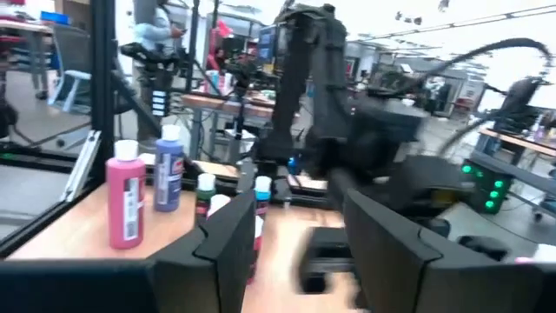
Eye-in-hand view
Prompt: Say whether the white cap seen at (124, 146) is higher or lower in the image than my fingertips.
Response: higher

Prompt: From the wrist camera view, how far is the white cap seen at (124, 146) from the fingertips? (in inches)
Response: 14.3

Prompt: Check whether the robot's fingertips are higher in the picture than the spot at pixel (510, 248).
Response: yes

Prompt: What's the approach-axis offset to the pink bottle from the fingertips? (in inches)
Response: 10.2

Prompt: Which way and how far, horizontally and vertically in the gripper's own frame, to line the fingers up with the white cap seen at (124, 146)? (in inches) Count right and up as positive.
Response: (-8.9, -2.9)

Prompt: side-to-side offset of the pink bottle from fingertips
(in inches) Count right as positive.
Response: -8.6

